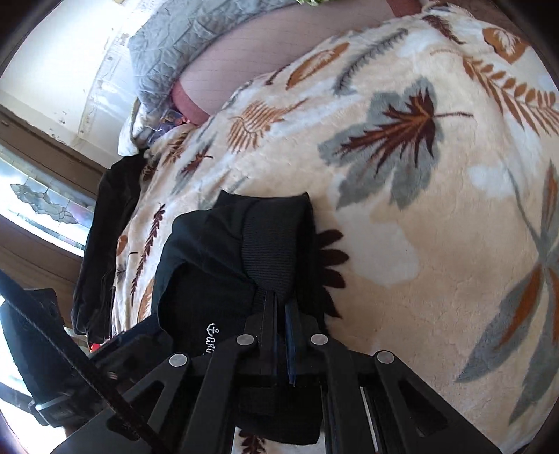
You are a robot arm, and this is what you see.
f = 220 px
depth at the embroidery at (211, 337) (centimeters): 13.7
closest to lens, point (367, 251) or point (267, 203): point (367, 251)
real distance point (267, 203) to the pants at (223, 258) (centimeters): 5.2
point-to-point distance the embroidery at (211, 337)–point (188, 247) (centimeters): 7.4
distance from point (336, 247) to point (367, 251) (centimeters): 2.4
